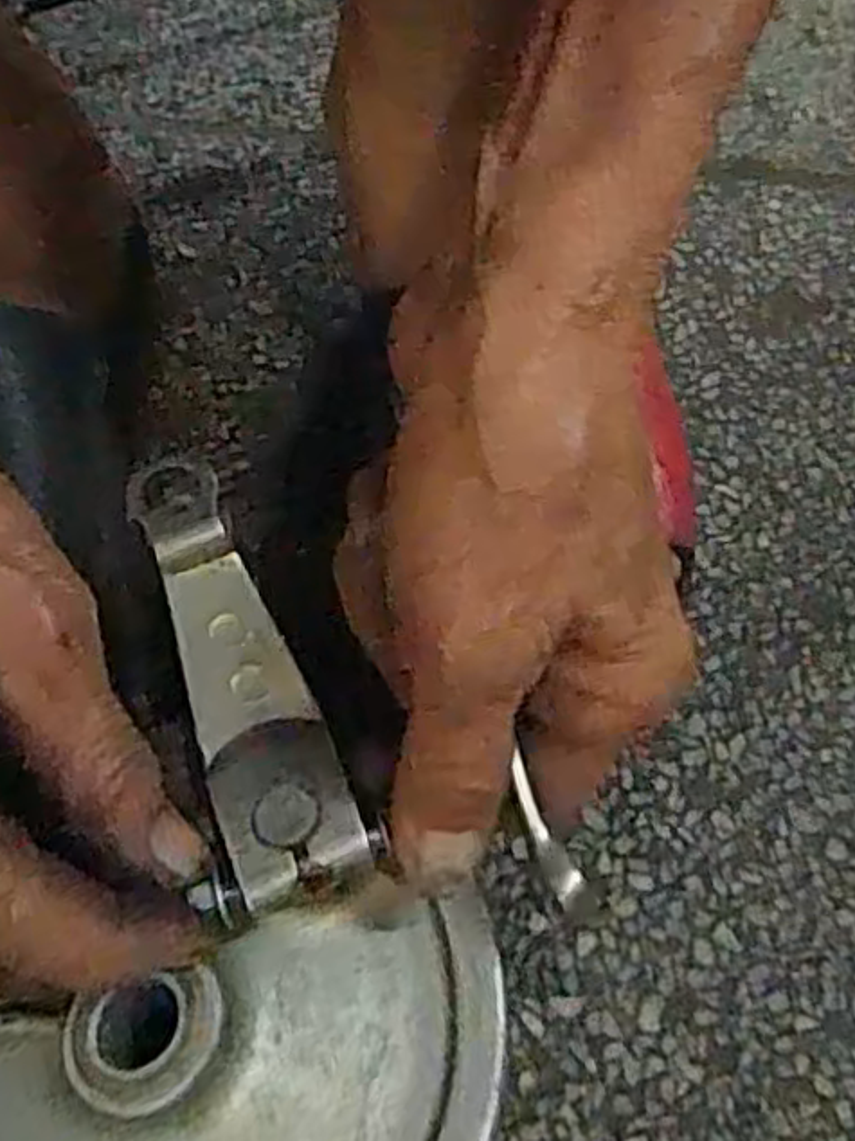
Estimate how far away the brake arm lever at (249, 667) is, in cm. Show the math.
Endpoints: (133, 480), (325, 897)
True size ≈ 9.8 cm
Size in pixels = sqrt((325 - 133)^2 + (897 - 480)^2) = 459 px
Focal length ≈ 1070 px
Distance = focal length * true size / size in pixels = 1070 * 9.8 / 459 = 22.8 cm
